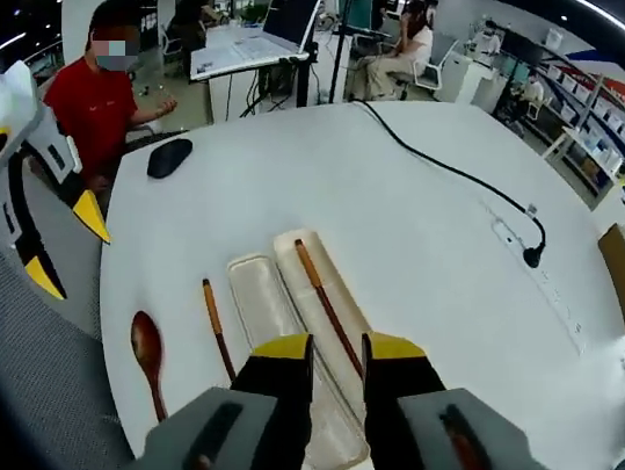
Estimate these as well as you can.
Input: Looking at this photo, what's the depth of the point at [225, 101]?
A. 1737 millimetres
B. 3484 millimetres
Output: A
Input: From the camera, how far is the point at [331, 309]?
A. 166 millimetres
B. 234 millimetres
Output: B
Input: How far away from the viewer does the point at [159, 326] sit?
A. 100 millimetres
B. 213 millimetres
C. 47 millimetres
Output: B
Input: Does the camera see the point at [456, 355] at a greater distance than the point at [332, 30]?
A. No
B. Yes
Output: A
